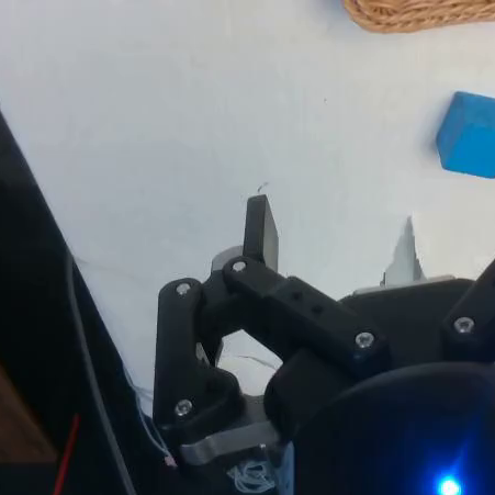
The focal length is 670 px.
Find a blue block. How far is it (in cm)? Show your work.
Position in the image: (476, 134)
Edge pixels: (469, 175), (485, 95)
Apparent size = √((485 − 469)² + (175 − 95)²) = 82 px
Actual size ≈ 6.9 cm
Depth = focal length × actual size ÷ apparent size = 670 × 6.9 ÷ 82 = 56.4 cm
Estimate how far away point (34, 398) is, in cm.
124.3
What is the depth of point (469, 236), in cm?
70.2
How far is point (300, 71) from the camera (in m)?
0.570
